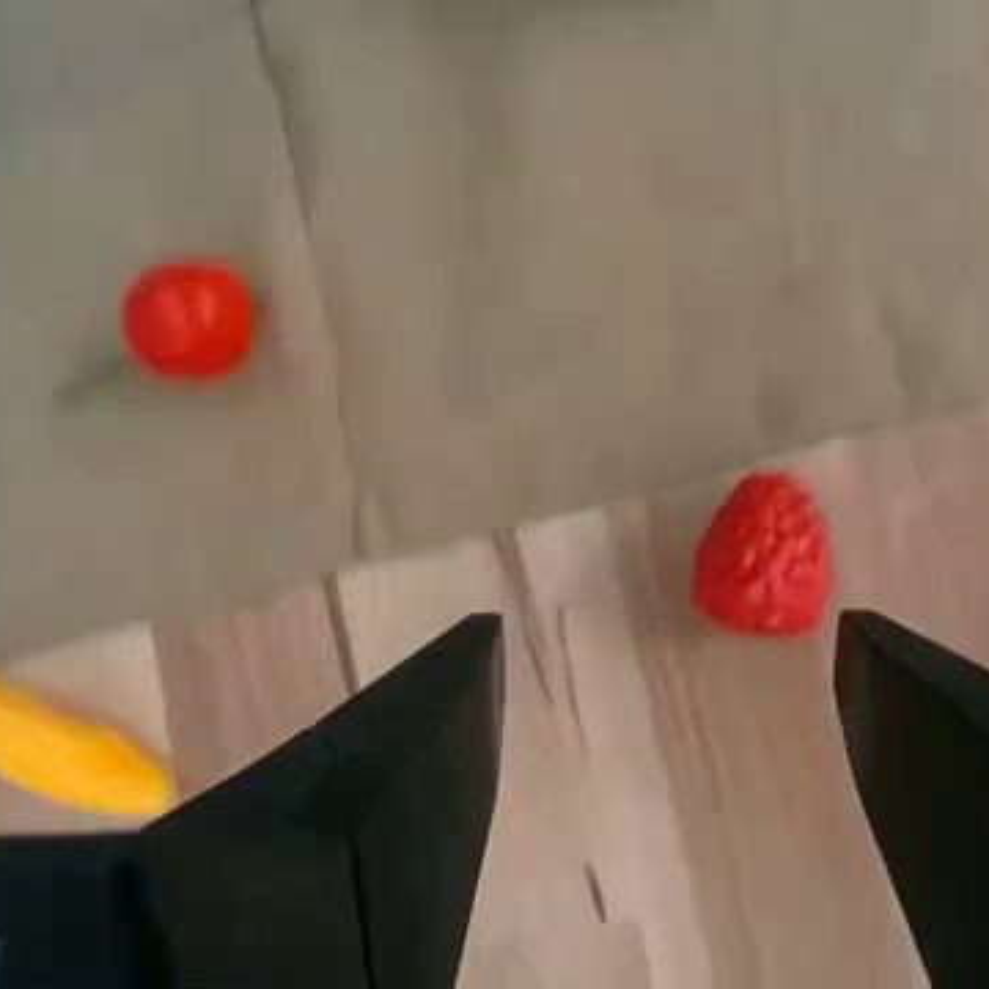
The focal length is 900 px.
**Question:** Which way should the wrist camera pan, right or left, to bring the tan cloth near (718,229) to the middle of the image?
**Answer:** right

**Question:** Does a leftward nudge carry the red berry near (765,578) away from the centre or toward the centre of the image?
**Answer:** toward the centre

